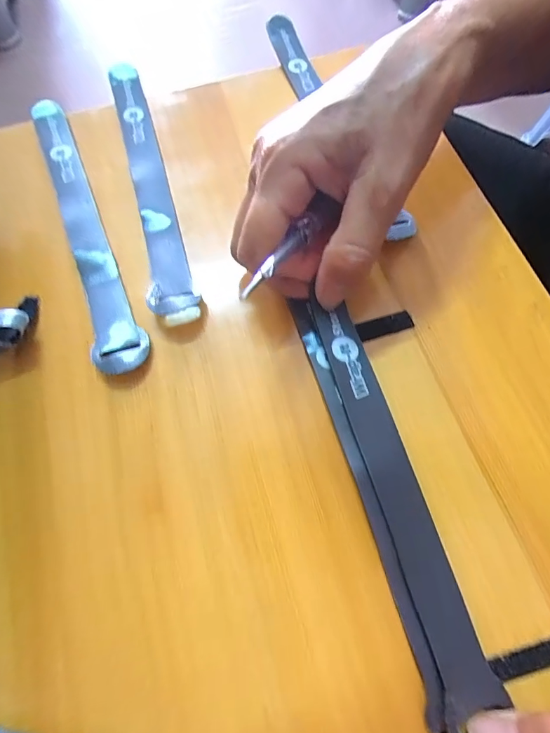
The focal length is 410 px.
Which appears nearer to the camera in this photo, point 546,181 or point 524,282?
point 524,282

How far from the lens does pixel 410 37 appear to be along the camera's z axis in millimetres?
160

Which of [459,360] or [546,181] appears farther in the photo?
[546,181]

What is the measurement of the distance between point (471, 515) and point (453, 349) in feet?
0.253

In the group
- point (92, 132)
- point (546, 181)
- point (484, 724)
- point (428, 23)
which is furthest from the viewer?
point (546, 181)

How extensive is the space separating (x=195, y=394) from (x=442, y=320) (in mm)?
129

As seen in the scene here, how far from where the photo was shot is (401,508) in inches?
6.77

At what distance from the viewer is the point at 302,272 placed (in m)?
0.192

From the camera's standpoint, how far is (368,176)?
0.538 feet

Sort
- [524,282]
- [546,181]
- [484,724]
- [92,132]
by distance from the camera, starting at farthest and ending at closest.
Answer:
[546,181] → [92,132] → [524,282] → [484,724]

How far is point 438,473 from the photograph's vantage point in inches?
6.90

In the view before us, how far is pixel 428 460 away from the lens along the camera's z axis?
0.175 m

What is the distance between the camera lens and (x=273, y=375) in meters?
0.201

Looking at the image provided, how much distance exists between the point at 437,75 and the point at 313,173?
0.190 ft

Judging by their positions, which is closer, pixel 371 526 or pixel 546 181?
pixel 371 526

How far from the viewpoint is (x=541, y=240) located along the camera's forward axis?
0.374 m

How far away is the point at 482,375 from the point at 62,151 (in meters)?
0.274

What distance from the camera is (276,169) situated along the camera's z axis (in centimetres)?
16.6

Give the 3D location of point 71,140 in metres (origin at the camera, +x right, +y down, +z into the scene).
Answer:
(-0.130, -0.144, 0.260)

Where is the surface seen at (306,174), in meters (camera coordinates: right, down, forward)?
(0.013, -0.078, 0.167)

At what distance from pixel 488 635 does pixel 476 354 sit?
0.390 ft

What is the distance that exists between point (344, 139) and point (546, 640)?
0.684ft

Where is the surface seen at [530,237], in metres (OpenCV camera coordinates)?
(0.237, -0.119, 0.379)
